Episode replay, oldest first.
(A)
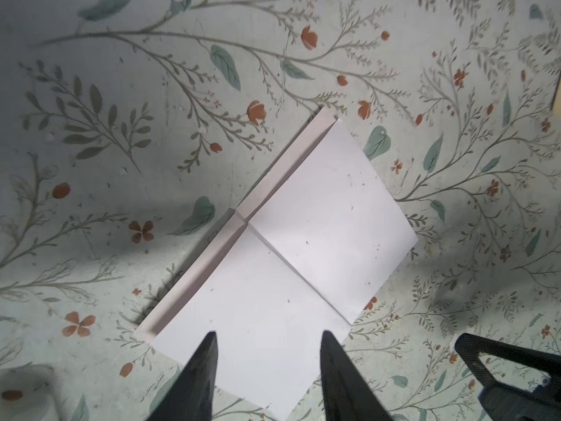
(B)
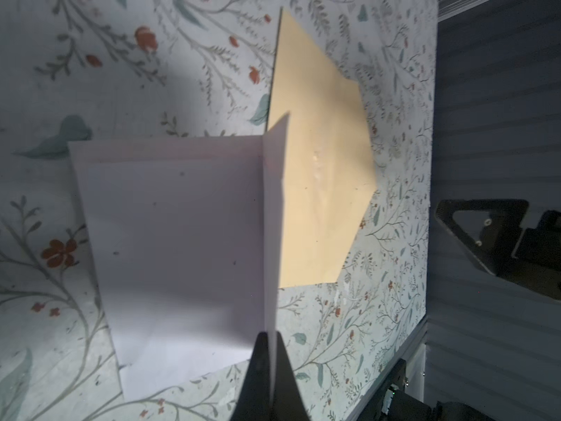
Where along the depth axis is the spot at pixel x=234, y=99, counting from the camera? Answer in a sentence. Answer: The depth at the spot at pixel x=234, y=99 is 16.8cm.
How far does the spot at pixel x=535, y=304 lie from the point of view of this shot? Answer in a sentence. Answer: The camera sees the spot at pixel x=535, y=304 at a depth of 51.6cm.
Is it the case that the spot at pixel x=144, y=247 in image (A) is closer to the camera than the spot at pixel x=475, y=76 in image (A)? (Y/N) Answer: Y
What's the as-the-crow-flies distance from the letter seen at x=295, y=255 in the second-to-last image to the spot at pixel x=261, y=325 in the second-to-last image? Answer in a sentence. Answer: Taking depth into account, the letter seen at x=295, y=255 in the second-to-last image and the spot at pixel x=261, y=325 in the second-to-last image are 5.0cm apart.
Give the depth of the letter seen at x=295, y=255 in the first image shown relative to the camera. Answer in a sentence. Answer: Looking through the camera, the letter seen at x=295, y=255 in the first image shown is about 16.1cm away.
